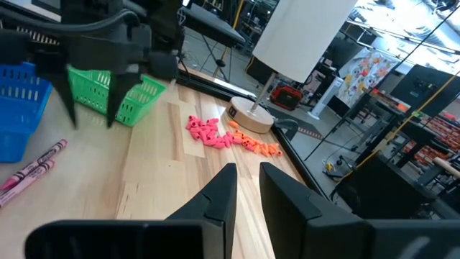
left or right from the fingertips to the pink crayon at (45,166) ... left
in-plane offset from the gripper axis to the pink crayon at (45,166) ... left: 0.220 m, then down: 0.075 m
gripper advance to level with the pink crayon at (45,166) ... 0.136 m
